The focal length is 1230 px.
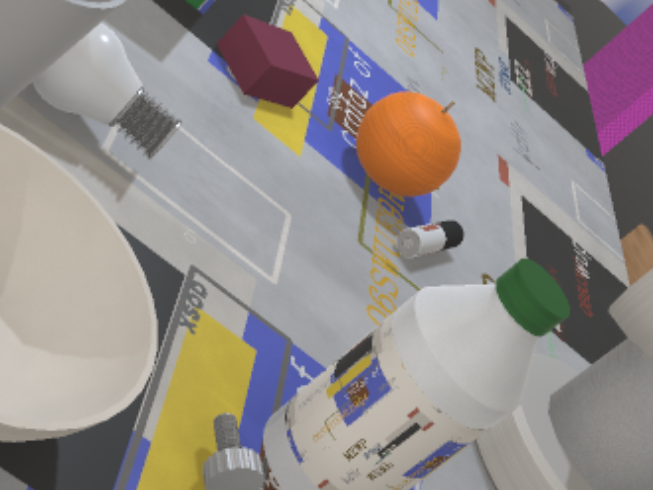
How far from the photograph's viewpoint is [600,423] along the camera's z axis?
2.139 ft

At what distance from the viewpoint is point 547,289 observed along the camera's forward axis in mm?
498

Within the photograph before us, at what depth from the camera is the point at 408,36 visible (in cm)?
104.2

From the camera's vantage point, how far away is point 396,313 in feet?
1.70

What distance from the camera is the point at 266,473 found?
53.2cm

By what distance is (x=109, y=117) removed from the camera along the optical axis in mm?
589

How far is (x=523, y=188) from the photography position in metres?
1.00

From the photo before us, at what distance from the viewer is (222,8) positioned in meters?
0.81

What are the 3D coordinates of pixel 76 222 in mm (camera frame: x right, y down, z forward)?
(-100, -9, 493)

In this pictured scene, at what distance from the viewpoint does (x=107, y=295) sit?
48.4 centimetres
